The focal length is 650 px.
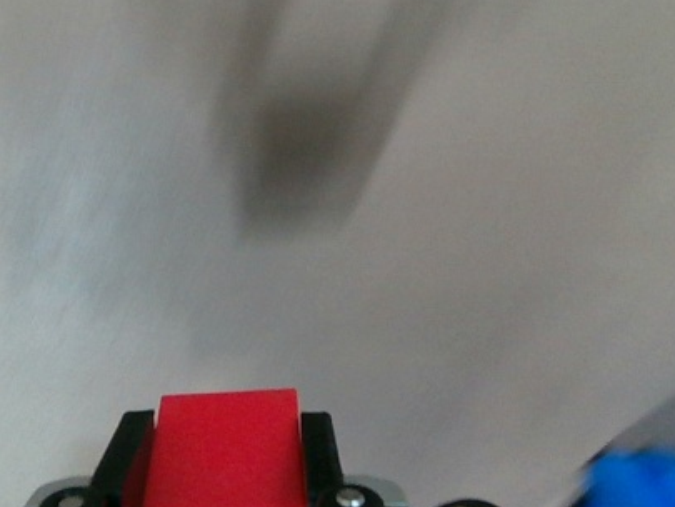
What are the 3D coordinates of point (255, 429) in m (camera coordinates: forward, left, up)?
(0.141, 0.018, -0.038)

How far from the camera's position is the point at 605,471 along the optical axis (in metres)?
0.329

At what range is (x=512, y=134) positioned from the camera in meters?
0.215

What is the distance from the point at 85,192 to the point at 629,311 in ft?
0.704

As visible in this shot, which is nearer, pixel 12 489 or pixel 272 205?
pixel 272 205

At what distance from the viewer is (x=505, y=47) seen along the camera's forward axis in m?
0.197

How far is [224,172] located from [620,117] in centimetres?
13.1

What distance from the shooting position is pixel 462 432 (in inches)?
11.96

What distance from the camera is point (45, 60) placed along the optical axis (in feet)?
0.573

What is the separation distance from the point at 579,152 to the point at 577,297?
0.217 feet

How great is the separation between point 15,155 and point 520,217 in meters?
0.172

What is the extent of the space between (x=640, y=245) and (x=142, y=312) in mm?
188

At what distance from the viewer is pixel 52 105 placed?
7.19 inches

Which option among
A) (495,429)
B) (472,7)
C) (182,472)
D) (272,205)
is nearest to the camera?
(182,472)

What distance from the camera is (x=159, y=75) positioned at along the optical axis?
7.21 inches

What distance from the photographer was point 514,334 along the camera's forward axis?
0.271m

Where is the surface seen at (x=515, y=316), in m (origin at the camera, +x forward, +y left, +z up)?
(0.265, -0.070, -0.024)

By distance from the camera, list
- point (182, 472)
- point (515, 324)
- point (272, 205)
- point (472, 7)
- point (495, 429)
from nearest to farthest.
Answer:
point (182, 472), point (472, 7), point (272, 205), point (515, 324), point (495, 429)

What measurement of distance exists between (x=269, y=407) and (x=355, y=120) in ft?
0.320

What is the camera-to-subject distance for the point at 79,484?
0.421ft

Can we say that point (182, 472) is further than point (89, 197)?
No

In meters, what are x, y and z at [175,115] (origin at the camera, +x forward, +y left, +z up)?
(0.191, 0.049, 0.042)

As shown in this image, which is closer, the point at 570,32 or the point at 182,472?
the point at 182,472
